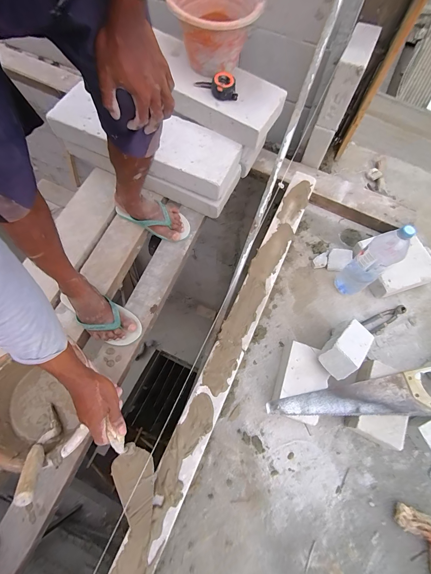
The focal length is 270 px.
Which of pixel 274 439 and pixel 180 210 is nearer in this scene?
pixel 274 439

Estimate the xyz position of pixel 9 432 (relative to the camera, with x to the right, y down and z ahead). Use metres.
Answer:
(-0.457, 0.323, 0.602)

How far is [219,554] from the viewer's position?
649 millimetres

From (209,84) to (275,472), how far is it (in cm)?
112.3

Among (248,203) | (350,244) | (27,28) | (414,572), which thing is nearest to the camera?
(27,28)

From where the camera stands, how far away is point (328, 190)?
102.6 centimetres

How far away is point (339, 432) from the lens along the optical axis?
0.76 meters

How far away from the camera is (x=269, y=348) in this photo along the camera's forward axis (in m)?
0.85

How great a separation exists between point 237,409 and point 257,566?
34.1 cm

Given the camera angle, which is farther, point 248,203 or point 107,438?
point 248,203

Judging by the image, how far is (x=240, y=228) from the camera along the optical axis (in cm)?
190.3

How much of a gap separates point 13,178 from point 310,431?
90.8 cm

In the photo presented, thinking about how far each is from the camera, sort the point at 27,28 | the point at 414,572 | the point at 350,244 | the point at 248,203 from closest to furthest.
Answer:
the point at 27,28, the point at 414,572, the point at 350,244, the point at 248,203

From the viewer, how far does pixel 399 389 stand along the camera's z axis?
0.74m

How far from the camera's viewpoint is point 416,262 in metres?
0.89

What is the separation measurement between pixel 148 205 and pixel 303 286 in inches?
22.84

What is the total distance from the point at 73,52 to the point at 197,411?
26.64 inches

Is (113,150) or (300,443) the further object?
(300,443)

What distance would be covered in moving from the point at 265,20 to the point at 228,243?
1373mm

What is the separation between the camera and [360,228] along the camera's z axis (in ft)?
3.39

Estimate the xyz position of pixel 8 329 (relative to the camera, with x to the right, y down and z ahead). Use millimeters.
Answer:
(-253, 52, 333)

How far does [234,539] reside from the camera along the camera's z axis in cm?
66.2

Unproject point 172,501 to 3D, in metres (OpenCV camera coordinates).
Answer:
(-0.083, 0.411, 0.520)
